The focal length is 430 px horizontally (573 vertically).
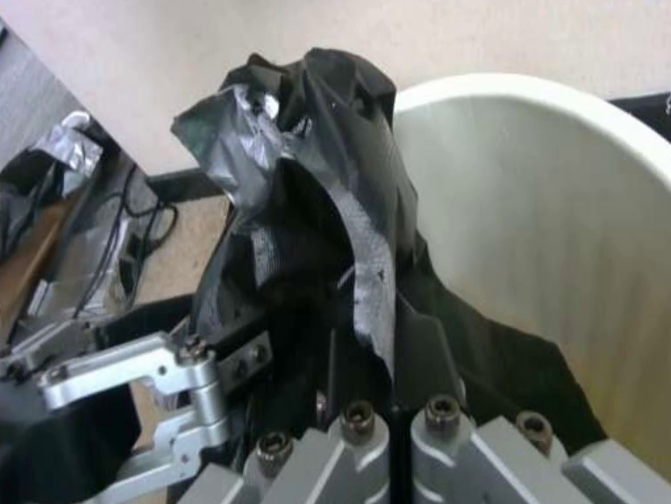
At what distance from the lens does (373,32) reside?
0.479 m

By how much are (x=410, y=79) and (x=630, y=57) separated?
0.759 feet

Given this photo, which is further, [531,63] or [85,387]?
[531,63]

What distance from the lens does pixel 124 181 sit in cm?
90.0

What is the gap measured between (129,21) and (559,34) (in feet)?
1.665

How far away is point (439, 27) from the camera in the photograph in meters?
0.457

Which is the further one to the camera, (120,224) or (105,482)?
(120,224)

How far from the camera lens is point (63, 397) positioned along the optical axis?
0.152 metres

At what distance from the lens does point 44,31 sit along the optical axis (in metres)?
0.603

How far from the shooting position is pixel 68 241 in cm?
87.1

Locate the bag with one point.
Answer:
[323,179]

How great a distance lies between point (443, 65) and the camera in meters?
0.491

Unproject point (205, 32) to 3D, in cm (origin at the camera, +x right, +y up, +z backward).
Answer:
(-16.0, 20.2, -53.4)

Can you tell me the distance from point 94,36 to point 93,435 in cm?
55.8

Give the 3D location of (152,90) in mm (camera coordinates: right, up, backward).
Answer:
(-269, 179, -638)

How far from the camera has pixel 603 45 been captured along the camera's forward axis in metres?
0.429

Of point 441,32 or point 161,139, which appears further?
point 161,139

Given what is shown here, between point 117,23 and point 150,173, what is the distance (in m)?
0.284
